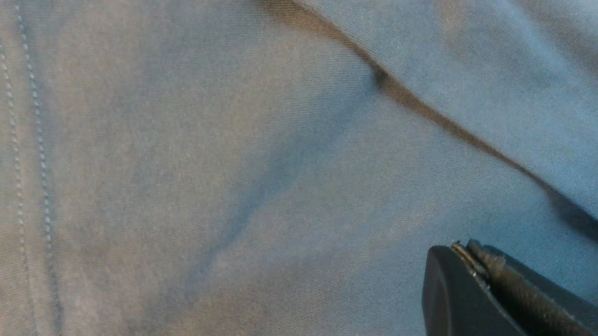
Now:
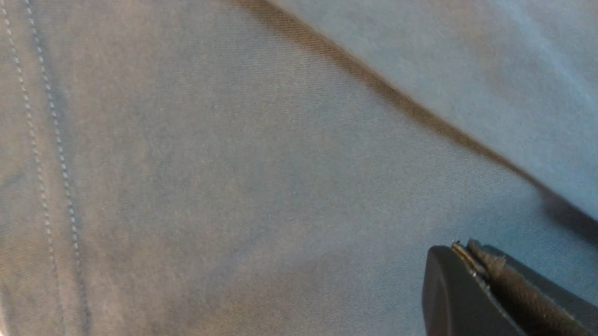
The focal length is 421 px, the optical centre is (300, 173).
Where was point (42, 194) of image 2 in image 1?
[17, 183]
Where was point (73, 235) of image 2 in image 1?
[46, 226]
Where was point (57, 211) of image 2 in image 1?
[33, 201]
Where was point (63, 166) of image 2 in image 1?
[42, 156]
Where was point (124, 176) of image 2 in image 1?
[101, 168]
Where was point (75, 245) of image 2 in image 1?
[48, 237]
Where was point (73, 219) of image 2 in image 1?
[47, 210]
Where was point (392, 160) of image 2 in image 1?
[374, 157]
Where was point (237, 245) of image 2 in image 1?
[216, 239]
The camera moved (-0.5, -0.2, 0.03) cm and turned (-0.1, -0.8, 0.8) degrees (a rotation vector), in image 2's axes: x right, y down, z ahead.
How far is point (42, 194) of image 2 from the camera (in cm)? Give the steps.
Match in image 1: (17, 183)
Lens distortion: small
With the camera's turn undone = (17, 183) rotated by (0.1, 0.8, -0.8) degrees = (26, 186)
Disparity in x = 26 − 42 = -16 px
Pixels from centre = 26 − 300 = -274 px
Depth = (focal length × move right − pixels from centre × move ahead) ÷ disparity = (421 × (-0.5) − (-274) × 0.03) ÷ (-16) = (-210.5 − (-8.22)) ÷ (-16) = -202.28 ÷ (-16) = 12.6 cm
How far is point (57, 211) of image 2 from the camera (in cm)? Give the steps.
Match in image 1: (33, 201)
Lens distortion: small
With the camera's turn undone = (33, 201) rotated by (0.1, 0.8, -0.8) degrees = (42, 204)
Disparity in x = 42 − 57 = -15 px
Pixels from centre = 42 − 300 = -258 px
Depth = (focal length × move right − pixels from centre × move ahead) ÷ disparity = (421 × (-0.5) − (-258) × 0.03) ÷ (-15) = (-210.5 − (-7.74)) ÷ (-15) = -202.76 ÷ (-15) = 13.5 cm
